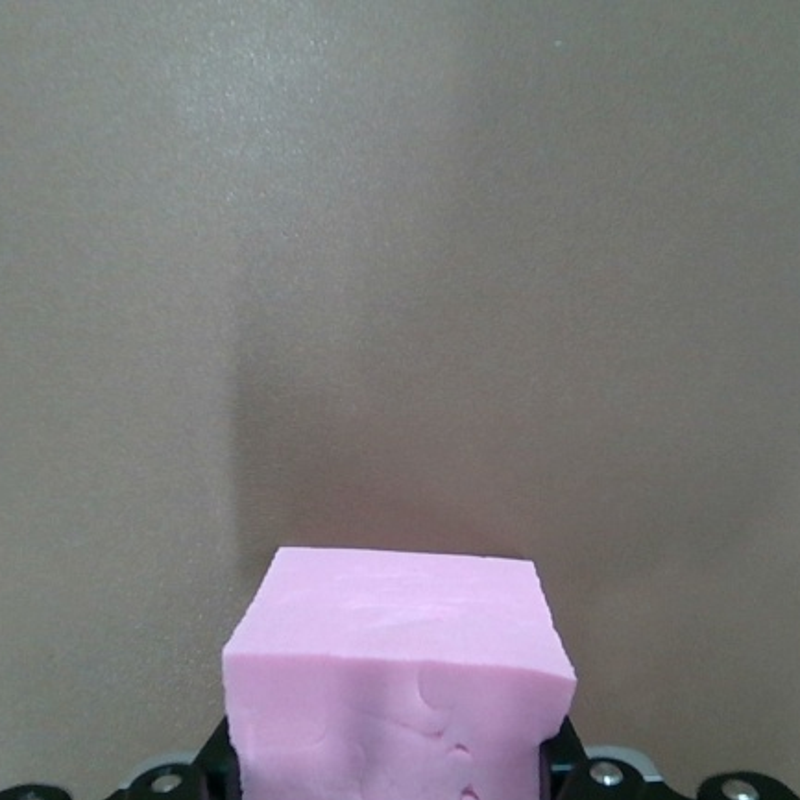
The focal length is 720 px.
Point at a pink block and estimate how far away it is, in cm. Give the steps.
Location: (400, 684)
Edges: (230, 717), (562, 717)
Apparent size = 562 − 230 = 332 px
Physical size ≈ 5.6 cm
Distance = focal length × physical size ÷ apparent size = 720 × 5.6 ÷ 332 = 12.1 cm
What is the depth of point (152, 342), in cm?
16.8
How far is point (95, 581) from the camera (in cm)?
17.5
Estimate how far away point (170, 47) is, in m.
0.159
